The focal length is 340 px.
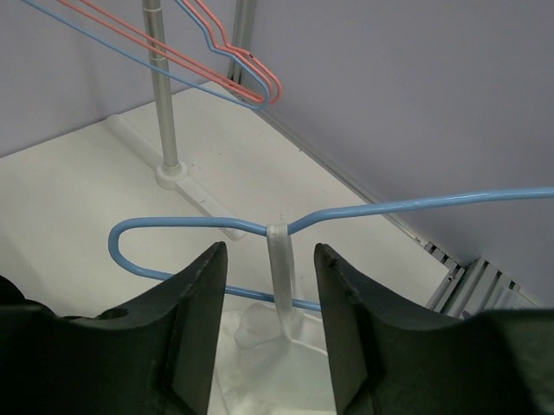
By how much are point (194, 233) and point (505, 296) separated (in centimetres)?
60.0

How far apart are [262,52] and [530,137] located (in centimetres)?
57.9

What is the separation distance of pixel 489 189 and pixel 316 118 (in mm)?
392

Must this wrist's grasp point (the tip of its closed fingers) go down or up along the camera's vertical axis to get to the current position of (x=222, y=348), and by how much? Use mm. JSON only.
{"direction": "down", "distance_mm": 180}

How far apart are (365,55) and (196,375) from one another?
67.0cm

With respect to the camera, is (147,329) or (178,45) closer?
(147,329)

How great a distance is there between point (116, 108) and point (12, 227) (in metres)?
0.31

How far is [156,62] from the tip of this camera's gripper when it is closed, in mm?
398

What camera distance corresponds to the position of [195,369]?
0.09m

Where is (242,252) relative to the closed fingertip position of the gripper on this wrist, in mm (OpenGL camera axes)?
(-59, -54, -434)

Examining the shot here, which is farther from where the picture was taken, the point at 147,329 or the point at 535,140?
the point at 535,140

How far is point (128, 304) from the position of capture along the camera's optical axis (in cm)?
8.4

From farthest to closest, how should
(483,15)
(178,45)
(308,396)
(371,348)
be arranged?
(178,45) → (483,15) → (308,396) → (371,348)

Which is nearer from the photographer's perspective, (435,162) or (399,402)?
(399,402)

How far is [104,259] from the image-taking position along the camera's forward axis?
1.718 feet

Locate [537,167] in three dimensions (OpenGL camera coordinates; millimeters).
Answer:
(418, 70, -539)

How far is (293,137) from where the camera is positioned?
32.22 inches

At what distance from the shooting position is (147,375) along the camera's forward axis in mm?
60

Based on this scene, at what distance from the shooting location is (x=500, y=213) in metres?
0.62

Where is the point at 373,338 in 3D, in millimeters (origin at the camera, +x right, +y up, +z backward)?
(19, -26, -68)

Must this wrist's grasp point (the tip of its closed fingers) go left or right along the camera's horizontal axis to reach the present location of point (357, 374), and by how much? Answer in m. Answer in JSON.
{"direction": "right", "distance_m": 0.021}

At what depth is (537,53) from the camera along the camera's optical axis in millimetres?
467

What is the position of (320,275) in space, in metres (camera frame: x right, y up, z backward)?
(0.018, -0.027, -0.141)

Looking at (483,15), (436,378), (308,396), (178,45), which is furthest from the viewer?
(178,45)

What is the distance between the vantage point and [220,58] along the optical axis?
0.83 m

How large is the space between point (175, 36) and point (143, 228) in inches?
16.30

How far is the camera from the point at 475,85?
21.23 inches
